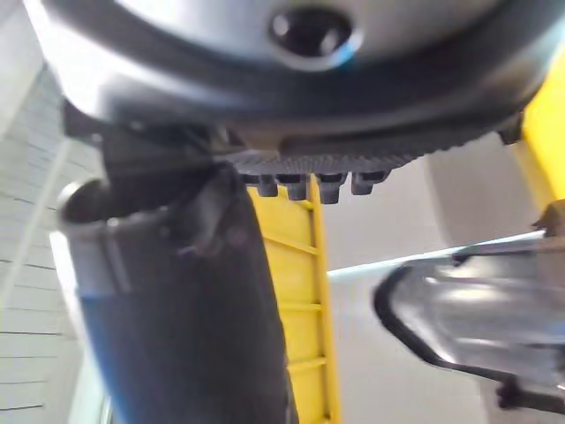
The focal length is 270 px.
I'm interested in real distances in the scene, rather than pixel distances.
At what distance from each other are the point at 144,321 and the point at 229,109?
45 millimetres

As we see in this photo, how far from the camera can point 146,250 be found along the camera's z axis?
51 mm

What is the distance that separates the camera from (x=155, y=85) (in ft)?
0.16

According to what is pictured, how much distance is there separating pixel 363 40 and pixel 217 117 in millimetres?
29

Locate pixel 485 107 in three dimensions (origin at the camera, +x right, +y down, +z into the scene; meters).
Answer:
(0.040, -0.022, 0.054)

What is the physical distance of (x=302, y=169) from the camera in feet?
0.27

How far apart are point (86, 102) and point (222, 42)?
0.094 ft

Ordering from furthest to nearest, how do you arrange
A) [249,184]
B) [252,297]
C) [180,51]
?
[249,184] → [252,297] → [180,51]

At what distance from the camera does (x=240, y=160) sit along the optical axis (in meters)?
0.07

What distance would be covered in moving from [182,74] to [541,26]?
6.3cm

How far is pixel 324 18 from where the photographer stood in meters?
0.04

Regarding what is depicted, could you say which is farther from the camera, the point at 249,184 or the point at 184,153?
the point at 249,184

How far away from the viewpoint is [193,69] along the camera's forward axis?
47 millimetres

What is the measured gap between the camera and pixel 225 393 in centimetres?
6.3

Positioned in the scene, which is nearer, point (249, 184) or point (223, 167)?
point (223, 167)

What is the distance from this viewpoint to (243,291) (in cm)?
6.4

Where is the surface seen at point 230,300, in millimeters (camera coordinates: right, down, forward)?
(-13, 19, 61)

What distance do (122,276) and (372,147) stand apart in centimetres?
5.9

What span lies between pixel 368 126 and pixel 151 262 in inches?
2.01

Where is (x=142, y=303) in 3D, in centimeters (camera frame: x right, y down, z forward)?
(-2.8, 1.7, 5.2)

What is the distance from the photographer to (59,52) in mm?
45

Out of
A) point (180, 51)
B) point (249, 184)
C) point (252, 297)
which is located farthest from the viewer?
point (249, 184)
